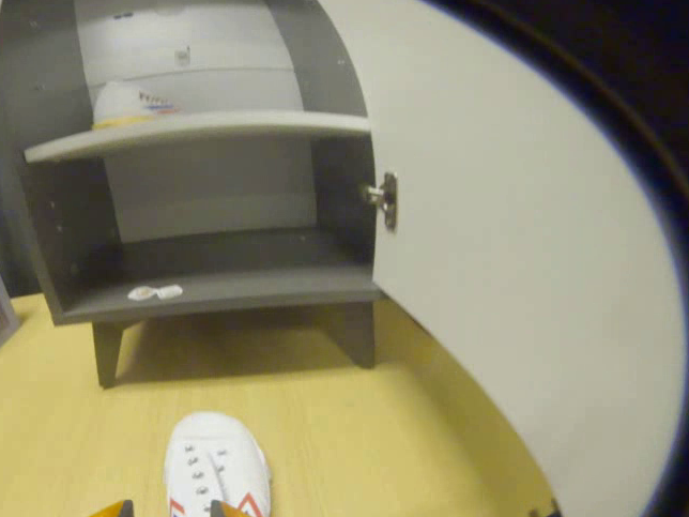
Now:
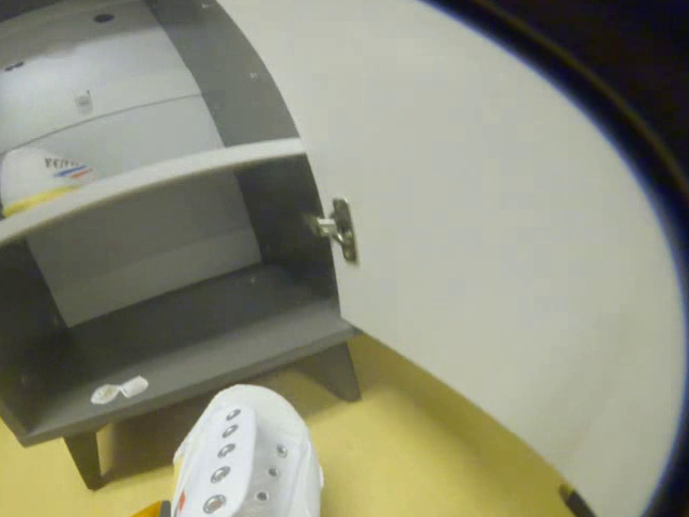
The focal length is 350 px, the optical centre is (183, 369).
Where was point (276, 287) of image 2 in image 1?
[321, 246]
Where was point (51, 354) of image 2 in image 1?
[102, 260]
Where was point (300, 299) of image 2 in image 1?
[339, 259]
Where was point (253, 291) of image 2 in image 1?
[299, 244]
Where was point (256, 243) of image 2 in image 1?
[314, 208]
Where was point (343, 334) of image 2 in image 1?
[372, 294]
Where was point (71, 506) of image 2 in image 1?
[77, 401]
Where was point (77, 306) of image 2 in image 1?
[135, 227]
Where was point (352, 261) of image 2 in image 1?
[391, 229]
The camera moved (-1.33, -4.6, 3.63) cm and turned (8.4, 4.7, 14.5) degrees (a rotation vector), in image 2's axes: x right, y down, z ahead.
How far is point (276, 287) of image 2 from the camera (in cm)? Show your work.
Match in image 1: (321, 246)
Lens distortion: too large to triangulate
Estimated depth ≈ 44.2 cm
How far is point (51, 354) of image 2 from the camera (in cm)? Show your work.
Match in image 1: (102, 260)
Lens distortion: too large to triangulate
Estimated depth ≈ 43.0 cm
